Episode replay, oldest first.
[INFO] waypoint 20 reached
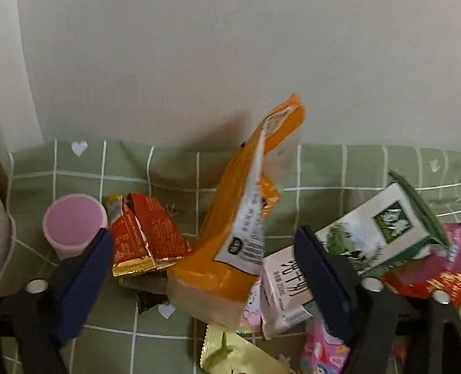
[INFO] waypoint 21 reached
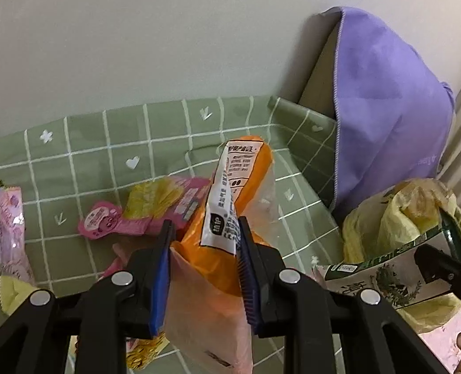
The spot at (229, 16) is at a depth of 27 cm.
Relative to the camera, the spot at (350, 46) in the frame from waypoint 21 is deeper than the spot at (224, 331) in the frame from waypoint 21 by 23 cm.
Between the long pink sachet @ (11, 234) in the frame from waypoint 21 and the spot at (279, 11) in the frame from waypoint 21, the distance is 40 cm.
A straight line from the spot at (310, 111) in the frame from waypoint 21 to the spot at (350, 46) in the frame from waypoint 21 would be 12 cm long.
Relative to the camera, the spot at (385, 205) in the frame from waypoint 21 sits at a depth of 34 cm.
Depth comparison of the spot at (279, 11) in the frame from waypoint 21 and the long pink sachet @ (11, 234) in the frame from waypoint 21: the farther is the spot at (279, 11) in the frame from waypoint 21.
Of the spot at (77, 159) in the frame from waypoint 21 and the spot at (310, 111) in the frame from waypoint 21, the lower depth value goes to the spot at (77, 159) in the frame from waypoint 21.
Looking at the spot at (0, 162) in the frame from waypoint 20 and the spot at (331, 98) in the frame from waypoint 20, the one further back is the spot at (331, 98) in the frame from waypoint 20.
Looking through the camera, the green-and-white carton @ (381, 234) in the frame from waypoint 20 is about 18 cm away.
